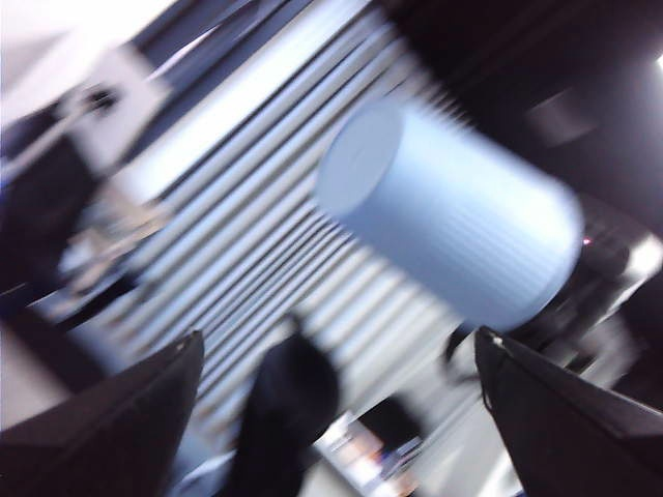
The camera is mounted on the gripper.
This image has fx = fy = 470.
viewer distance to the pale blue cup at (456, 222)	7.7 inches
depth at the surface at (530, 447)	4.1 inches
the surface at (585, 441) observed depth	3.3 inches
